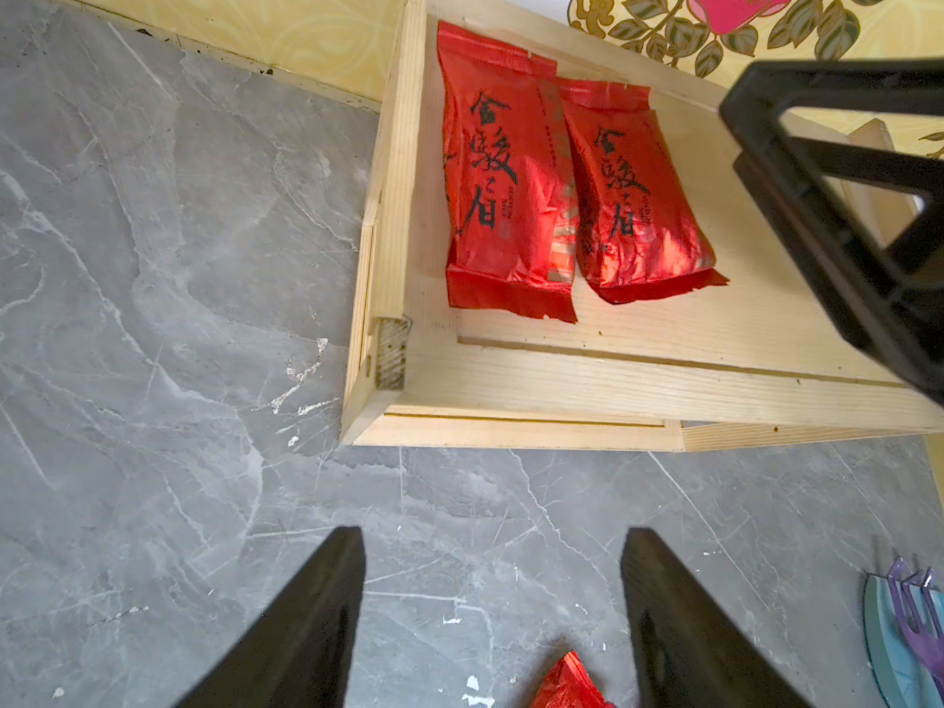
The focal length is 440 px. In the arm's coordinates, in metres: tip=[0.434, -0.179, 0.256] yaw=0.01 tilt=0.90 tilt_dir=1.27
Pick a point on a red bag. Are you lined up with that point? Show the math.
Red bag: at (506, 145)
Spot straight below the gripper: (360, 508)
Error right in the image ≈ 0.013 m
Error up in the image ≈ 0.117 m
Image right, in the arm's axes = (cos(yaw), sin(yaw)) = (cos(0.01), sin(0.01)) = (1.000, 0.010)
Image up, in the arm's axes = (-sin(yaw), cos(yaw)) = (-0.010, 1.000)
Move = error right × image right + error up × image up = 0.013 × (1.000, 0.010) + 0.117 × (-0.010, 1.000) = (0.012, 0.117) m
Target = tip + move = (0.434, -0.179) + (0.012, 0.117) = (0.446, -0.062) m
Distance to move = √(0.012² + 0.117²) = 0.118 m
Lined up (within 0.02 m)? 0.118 ≥ 0.02, so no
